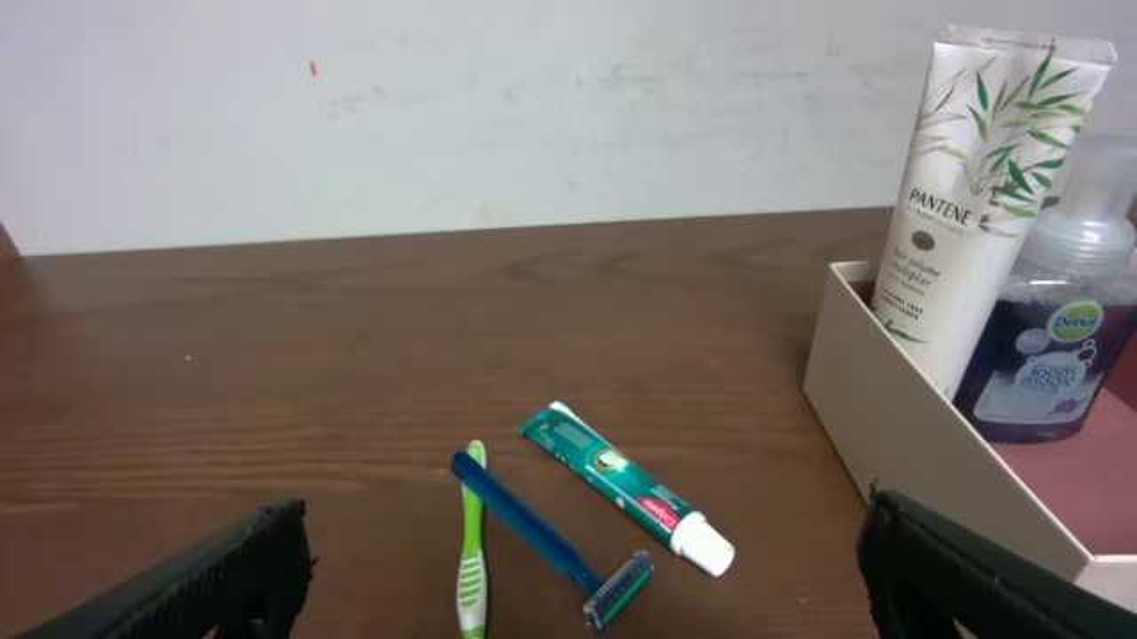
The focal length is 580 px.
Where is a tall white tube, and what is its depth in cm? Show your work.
Pixel: (969, 196)
Edge pixels: (907, 165), (1032, 222)
Span in pixels = √((1032 - 907)² + (222 - 165)²) = 137 px
Actual span ≈ 5.5 cm
Depth = focal length × actual span / span in pixels = 580 × 5.5 / 137 = 23.3 cm
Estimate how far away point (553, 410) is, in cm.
35.0
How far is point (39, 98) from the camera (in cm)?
52.3
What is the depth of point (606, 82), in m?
0.538
